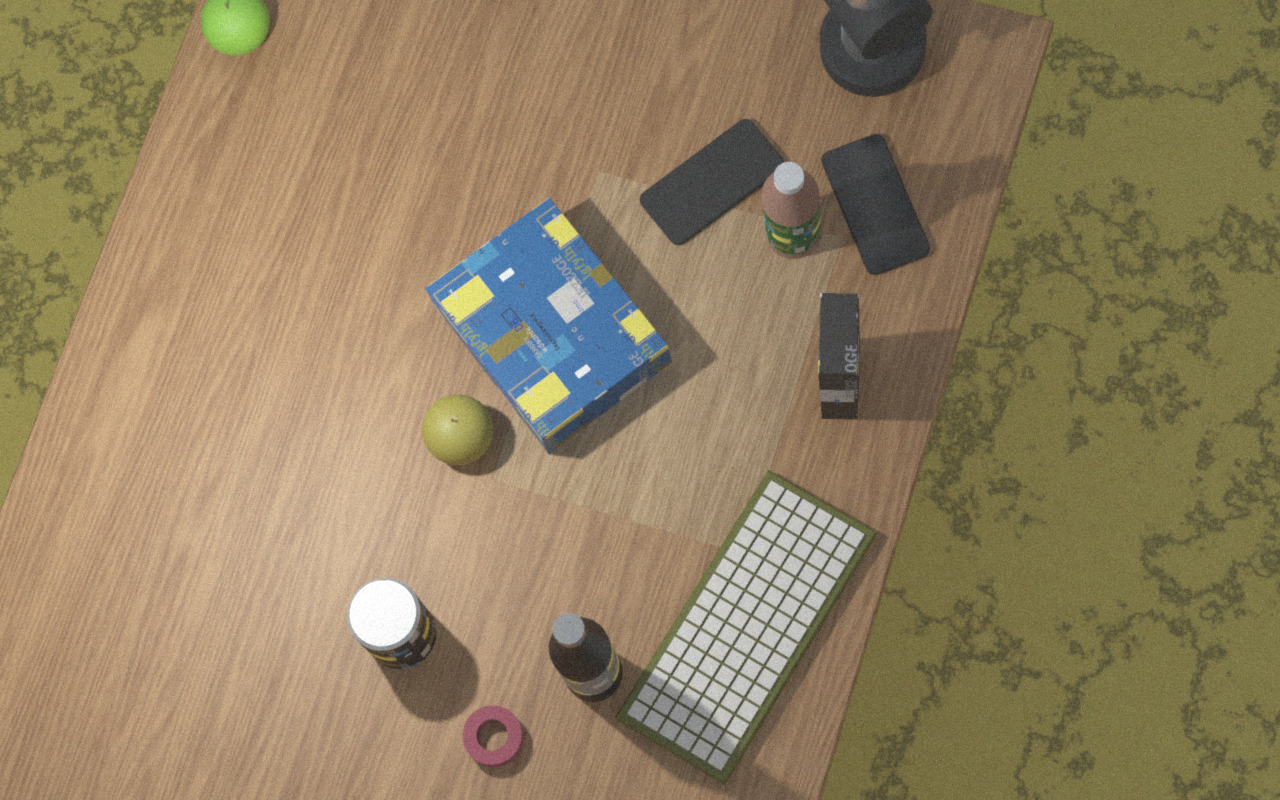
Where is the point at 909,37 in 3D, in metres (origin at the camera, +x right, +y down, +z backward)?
(0.281, -0.378, -2.782)

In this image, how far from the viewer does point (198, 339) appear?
2.866m

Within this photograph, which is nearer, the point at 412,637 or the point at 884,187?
the point at 412,637

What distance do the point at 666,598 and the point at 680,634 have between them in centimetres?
4.7

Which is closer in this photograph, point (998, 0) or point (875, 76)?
point (875, 76)

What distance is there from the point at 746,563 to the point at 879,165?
458 millimetres

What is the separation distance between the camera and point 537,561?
276.5cm

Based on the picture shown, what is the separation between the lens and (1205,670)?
3.414 metres

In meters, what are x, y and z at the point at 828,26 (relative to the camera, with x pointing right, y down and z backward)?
(0.203, -0.401, -2.866)

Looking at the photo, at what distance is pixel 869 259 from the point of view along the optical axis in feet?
9.241

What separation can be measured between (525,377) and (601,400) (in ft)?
0.269

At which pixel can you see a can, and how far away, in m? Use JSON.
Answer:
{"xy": [391, 623], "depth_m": 2.647}

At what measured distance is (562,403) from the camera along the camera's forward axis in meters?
2.745

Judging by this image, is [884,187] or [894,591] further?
[894,591]

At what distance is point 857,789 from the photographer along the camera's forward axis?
11.189ft

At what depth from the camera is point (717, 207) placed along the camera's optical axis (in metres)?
2.847

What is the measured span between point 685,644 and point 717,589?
0.065 metres

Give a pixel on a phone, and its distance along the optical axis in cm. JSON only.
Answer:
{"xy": [875, 204], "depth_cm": 283.3}

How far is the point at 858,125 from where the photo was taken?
9.412ft
